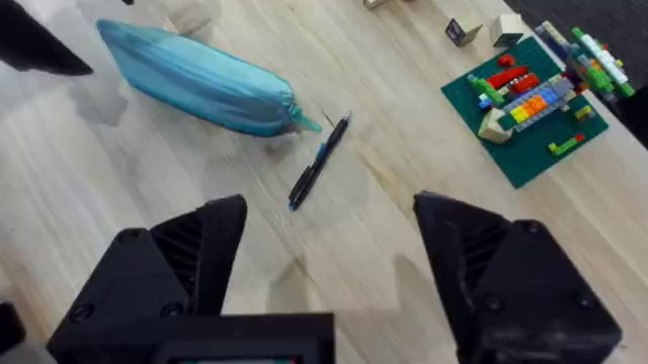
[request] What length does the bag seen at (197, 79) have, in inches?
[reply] approx. 10.7 inches
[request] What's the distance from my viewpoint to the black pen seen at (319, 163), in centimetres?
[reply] approx. 45.0 centimetres
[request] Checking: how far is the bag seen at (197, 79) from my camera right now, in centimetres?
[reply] approx. 38.6 centimetres
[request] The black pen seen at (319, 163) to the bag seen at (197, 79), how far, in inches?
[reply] approx. 6.5 inches
